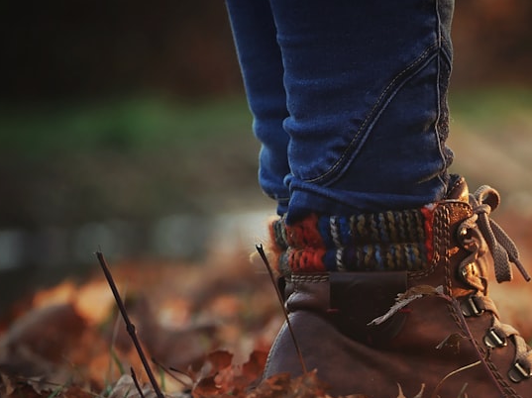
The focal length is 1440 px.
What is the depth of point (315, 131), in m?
0.895
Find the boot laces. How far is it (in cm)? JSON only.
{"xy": [510, 333], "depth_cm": 93.8}
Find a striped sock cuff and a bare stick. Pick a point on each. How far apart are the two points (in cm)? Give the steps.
Striped sock cuff: pixel (356, 243), depth ≈ 91.4 cm
Bare stick: pixel (136, 342), depth ≈ 86.3 cm
Gap in the image plane ≈ 14.3 cm
Depth gap = 91.4 - 86.3 = 5.1 cm
Straight-line distance = sqrt(gap in the image plane^2 + depth gap^2) = sqrt(14.3^2 + 5.1^2) = 15.2 cm
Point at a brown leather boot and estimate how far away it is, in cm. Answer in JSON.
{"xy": [423, 316], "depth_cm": 92.1}
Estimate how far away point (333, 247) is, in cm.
91.8
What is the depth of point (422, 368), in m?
0.934
